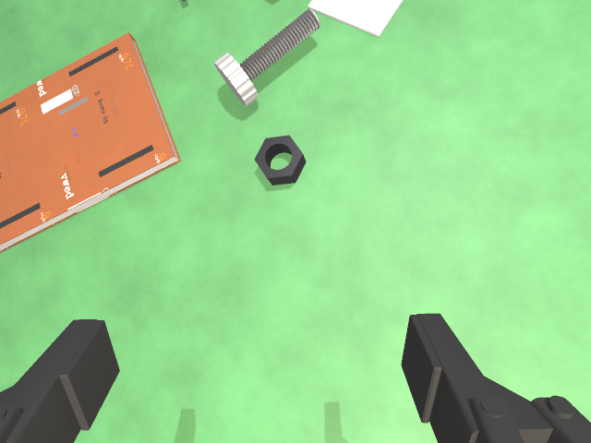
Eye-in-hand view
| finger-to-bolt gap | 290 mm |
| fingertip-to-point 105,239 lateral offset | 172 mm to the left |
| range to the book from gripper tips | 356 mm |
